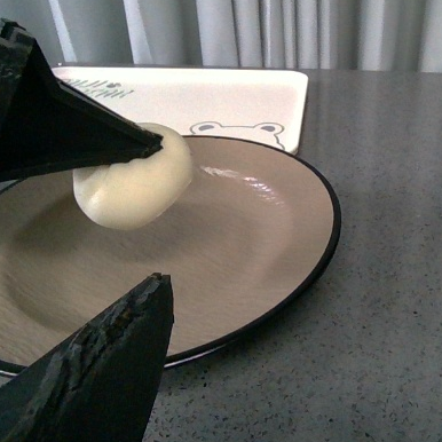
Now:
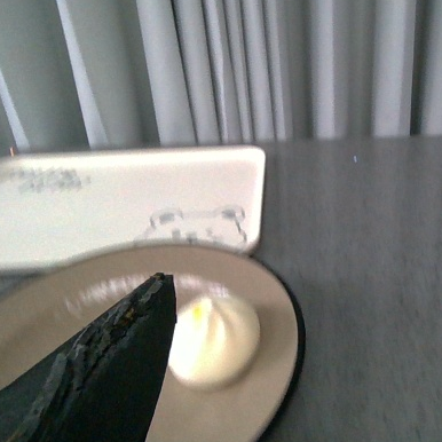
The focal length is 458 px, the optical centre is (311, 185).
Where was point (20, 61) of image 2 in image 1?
out of view
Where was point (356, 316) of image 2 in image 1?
[392, 224]
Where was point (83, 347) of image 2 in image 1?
on the gripper
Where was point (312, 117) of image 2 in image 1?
[359, 44]
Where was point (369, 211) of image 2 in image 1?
[411, 136]
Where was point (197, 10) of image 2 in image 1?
out of view
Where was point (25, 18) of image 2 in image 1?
out of view
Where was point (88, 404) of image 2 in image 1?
on the gripper
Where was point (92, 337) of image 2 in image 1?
on the gripper
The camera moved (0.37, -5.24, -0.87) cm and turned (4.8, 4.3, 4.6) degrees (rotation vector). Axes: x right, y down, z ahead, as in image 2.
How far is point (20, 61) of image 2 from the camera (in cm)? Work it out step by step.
Same point in image 1: out of view, so can't triangulate
Depth by eye ≈ 66.2 cm
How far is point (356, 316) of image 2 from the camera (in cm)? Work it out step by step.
Same point in image 1: (392, 224)
Lens distortion: small
Without the rotation = (392, 224) rotated by (-4.8, -4.3, -4.6) degrees = (362, 257)
Shift in y = 257 - 316 = -59 px
Pixels from centre = 257 - 185 = 72 px
Depth = (focal length × move down - pixels from centre × move ahead) / shift = (458 × (-5.24) - 72 × (-0.87)) / (-59) = (-2399.92 - (-62.64)) / (-59) = -2337.28 / (-59) = 39.6 cm
